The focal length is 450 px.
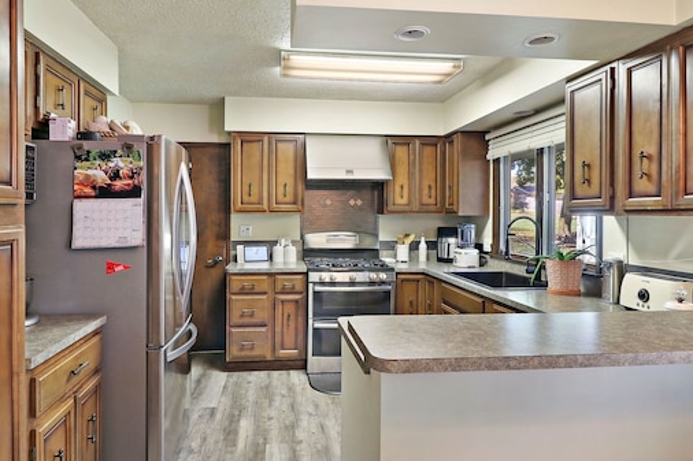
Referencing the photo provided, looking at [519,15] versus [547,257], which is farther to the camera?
[547,257]

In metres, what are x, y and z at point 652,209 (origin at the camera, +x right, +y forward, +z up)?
(1.28, 1.96, 0.09)

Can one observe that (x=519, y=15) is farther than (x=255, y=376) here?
No

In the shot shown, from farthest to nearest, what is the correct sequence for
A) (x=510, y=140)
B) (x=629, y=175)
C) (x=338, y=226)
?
(x=338, y=226) > (x=510, y=140) > (x=629, y=175)

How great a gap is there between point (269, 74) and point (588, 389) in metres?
2.81

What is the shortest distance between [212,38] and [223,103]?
1.56 metres

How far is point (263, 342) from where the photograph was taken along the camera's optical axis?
3808 millimetres

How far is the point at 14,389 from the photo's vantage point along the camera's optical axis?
1201mm

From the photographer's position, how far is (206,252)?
14.2 ft

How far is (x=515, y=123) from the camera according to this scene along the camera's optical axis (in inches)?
141

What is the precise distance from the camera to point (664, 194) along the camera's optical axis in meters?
1.90

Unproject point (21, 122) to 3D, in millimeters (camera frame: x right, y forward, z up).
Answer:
(-907, 1206, 302)

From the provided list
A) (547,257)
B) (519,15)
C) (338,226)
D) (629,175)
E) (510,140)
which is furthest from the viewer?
(338,226)

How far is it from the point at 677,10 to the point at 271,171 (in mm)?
2987

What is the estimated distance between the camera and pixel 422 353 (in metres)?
1.20

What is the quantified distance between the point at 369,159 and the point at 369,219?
65 cm

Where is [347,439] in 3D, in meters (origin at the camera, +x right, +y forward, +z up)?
(0.00, 1.82, -0.83)

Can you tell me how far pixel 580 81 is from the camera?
2.34 meters

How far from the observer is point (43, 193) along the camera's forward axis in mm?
1908

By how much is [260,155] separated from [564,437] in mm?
3251

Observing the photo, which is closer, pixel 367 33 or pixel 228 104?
pixel 367 33

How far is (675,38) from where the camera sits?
72.4 inches

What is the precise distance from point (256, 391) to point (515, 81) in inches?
111
